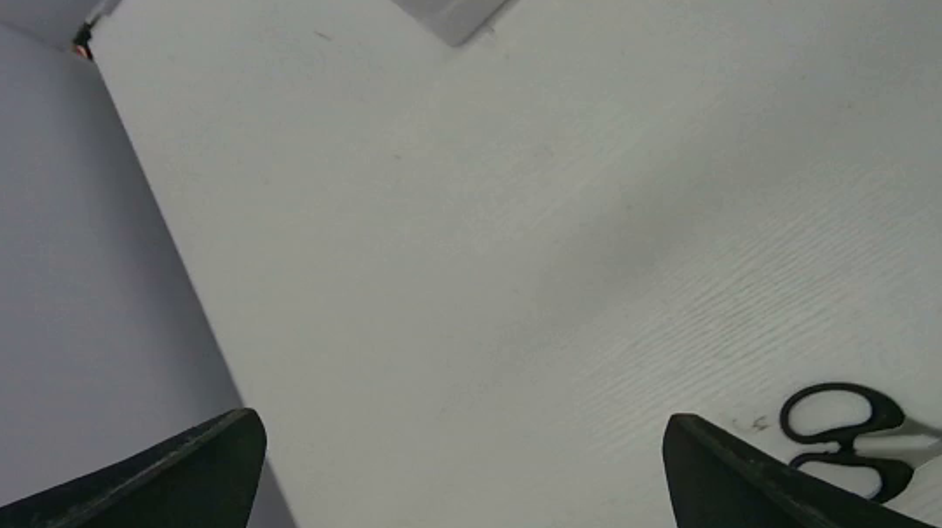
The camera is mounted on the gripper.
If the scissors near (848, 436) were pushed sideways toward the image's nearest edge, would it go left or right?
right
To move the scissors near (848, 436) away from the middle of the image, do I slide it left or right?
right
